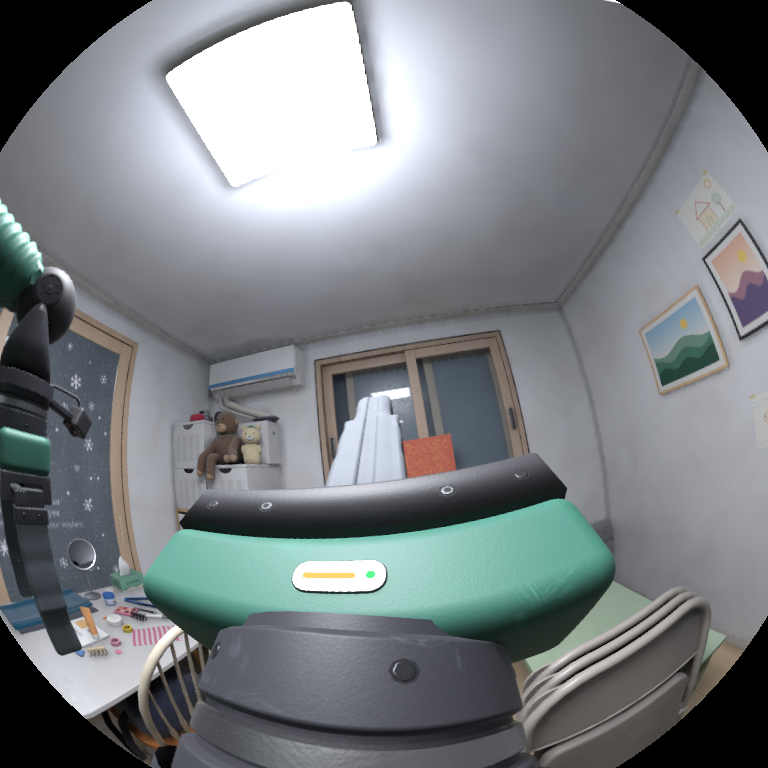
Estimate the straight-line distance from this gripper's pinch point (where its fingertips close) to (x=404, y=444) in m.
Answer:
1.48

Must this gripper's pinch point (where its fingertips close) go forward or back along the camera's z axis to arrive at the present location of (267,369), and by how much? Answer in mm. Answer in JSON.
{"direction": "forward", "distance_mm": 1572}

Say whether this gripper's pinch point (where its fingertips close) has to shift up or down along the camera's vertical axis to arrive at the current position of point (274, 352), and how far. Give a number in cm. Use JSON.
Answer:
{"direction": "up", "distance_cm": 24.1}

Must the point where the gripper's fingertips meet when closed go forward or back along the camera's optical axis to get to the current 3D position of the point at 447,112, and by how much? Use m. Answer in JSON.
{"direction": "forward", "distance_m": 0.346}

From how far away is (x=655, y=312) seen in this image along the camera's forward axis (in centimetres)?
85.9

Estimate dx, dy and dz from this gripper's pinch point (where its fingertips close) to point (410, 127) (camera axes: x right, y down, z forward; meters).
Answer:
(0.090, -0.848, 0.407)

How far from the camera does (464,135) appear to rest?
2.021 ft

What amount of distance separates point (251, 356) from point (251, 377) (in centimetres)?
16.4

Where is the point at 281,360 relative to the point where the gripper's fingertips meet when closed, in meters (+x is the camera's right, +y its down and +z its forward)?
(-0.698, -0.181, 1.576)

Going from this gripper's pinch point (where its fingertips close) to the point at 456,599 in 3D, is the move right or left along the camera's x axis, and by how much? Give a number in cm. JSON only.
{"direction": "right", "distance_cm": 1.7}

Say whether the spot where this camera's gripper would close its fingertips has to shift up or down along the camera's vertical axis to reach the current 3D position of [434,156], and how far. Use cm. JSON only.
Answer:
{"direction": "up", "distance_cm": 82.6}

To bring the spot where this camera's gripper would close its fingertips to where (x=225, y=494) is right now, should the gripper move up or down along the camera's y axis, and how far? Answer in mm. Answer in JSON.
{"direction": "down", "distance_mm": 17}

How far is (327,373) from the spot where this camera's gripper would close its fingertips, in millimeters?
1832

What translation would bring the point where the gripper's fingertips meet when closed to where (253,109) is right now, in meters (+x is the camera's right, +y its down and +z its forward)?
(-0.355, -0.776, 0.217)

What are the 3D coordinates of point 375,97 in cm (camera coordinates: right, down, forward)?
(-2.5, -84.8, 47.5)

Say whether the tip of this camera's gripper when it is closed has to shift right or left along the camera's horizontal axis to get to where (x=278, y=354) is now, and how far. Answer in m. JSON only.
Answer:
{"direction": "left", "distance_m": 0.729}

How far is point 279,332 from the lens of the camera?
5.830ft

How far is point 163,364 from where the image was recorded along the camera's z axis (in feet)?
4.79

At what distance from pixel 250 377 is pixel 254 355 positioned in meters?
0.17

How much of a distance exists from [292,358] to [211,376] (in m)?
0.73
